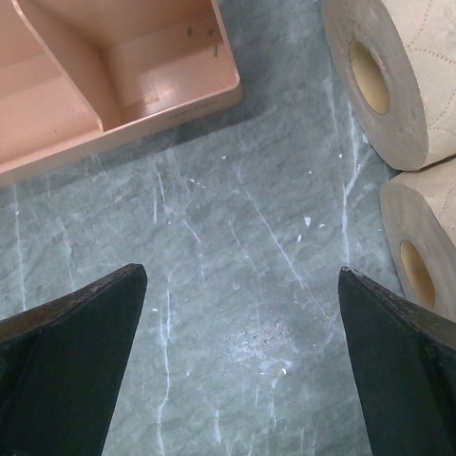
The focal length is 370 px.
How long is a straight line from the fingertips to the white roll located at x=443, y=75? Reply in plain English.
=> approx 10.9cm
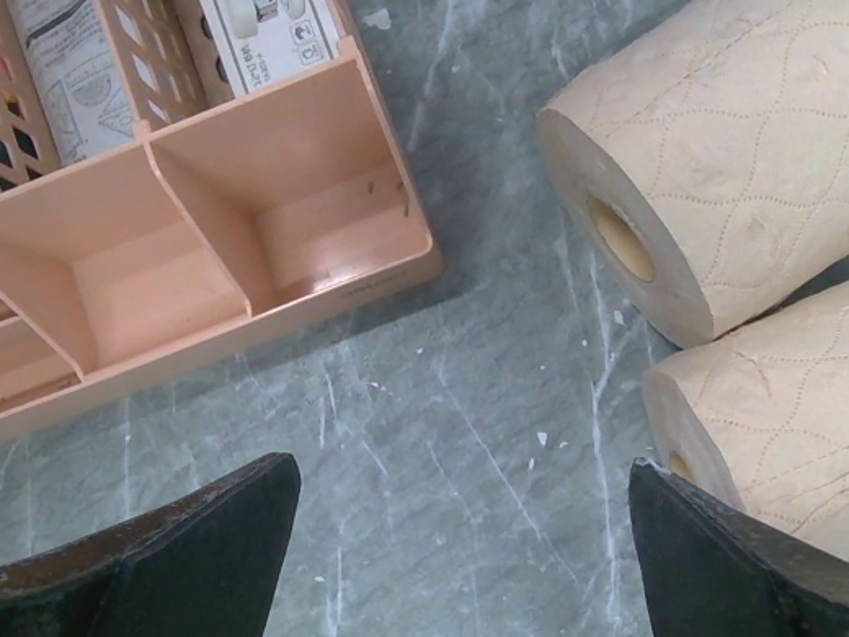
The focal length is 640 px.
How long is a straight line from the fingertips to the white roll located at x=761, y=134? Reply in plain English.
=> approx 14.2cm
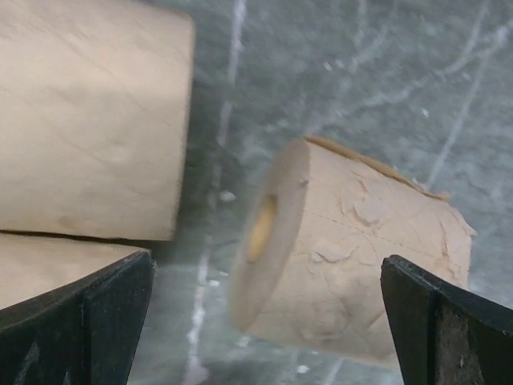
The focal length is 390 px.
How long is a straight line from the fingertips to the white roll located at x=334, y=212? Reply in plain English.
=> approx 4.4cm
